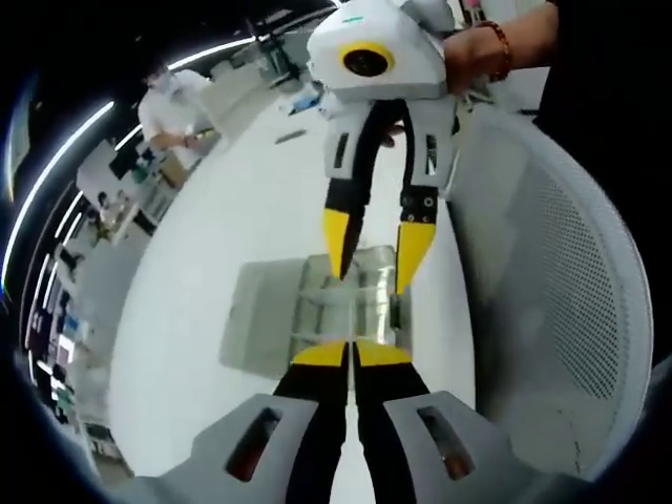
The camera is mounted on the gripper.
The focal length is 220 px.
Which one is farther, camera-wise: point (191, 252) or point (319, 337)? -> Point (191, 252)
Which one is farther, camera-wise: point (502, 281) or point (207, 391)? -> Point (207, 391)
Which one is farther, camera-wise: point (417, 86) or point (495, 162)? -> Point (495, 162)
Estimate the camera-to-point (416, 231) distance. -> About 13cm
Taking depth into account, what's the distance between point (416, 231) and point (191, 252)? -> About 61cm
